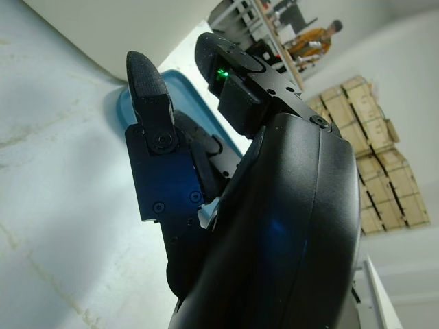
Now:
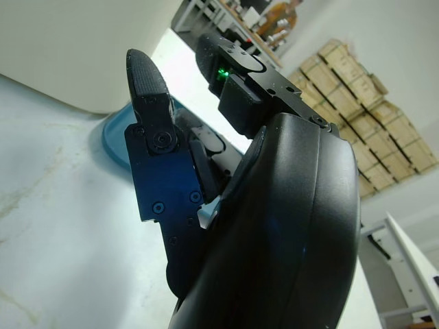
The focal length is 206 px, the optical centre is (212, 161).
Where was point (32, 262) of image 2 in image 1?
[25, 194]
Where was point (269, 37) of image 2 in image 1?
[298, 57]
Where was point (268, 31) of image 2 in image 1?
[299, 52]
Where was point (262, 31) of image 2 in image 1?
[293, 50]
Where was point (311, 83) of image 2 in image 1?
[327, 112]
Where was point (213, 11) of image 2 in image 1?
[251, 19]
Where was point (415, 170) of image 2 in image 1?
[405, 222]
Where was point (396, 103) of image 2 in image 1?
[403, 154]
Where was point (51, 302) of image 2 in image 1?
[32, 234]
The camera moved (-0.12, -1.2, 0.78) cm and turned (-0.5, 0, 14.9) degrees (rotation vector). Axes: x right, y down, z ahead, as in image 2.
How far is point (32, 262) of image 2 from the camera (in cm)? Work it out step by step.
Match in image 1: (25, 194)
Lens distortion: small
Corrected for the turn = (25, 194) rotated by (0.5, 0, -14.9) degrees = (40, 239)
Disparity in y = 239 - 262 = -23 px
Pixels from centre = 239 - 161 = 78 px
Depth = (focal length · move down - pixels from centre · move ahead) / disparity = (206 · (-1.2) - 78 · 0.78) / (-23) = (-247.2 - 60.84) / (-23) = -308.04 / (-23) = 13.4 cm
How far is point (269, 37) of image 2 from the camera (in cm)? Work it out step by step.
Match in image 1: (298, 57)
Lens distortion: small
Corrected for the turn = (298, 57) rotated by (0.5, 0, -14.9) degrees = (268, 36)
Disparity in x = 268 - 269 = -1 px, too small to triangulate
Depth by eye ≈ 353.2 cm
